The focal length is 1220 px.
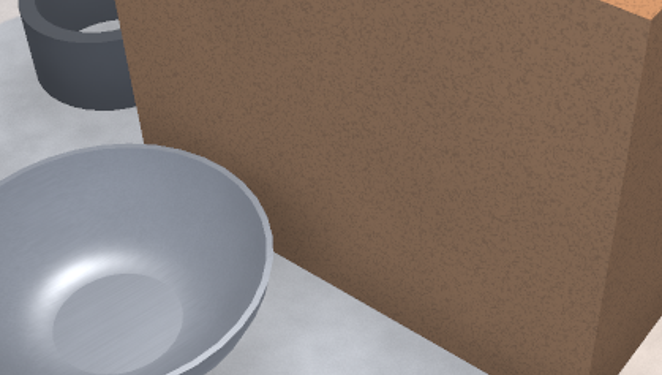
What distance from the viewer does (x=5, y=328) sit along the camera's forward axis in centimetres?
56.9

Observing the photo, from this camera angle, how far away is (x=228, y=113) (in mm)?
562

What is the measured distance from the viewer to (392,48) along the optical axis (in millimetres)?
462

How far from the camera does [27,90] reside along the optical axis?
0.708m

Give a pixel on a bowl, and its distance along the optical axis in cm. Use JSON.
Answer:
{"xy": [100, 277], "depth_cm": 59.8}

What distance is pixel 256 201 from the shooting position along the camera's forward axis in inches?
22.40

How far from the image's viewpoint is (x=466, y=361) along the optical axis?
55.7 centimetres
